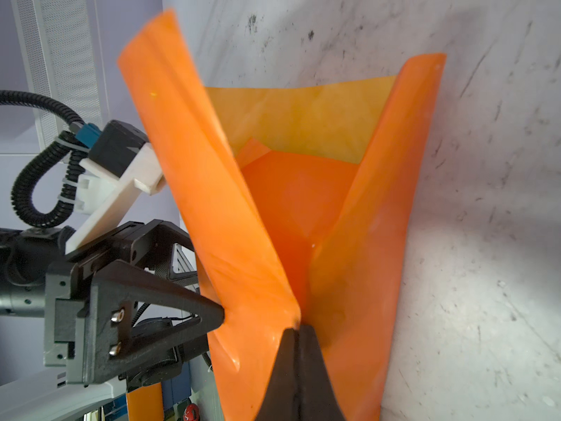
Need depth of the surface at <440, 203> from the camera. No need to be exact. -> 116 millimetres
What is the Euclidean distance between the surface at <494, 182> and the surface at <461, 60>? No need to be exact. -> 54 millimetres
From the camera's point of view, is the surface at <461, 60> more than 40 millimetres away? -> yes
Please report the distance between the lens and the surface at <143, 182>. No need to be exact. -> 176 millimetres
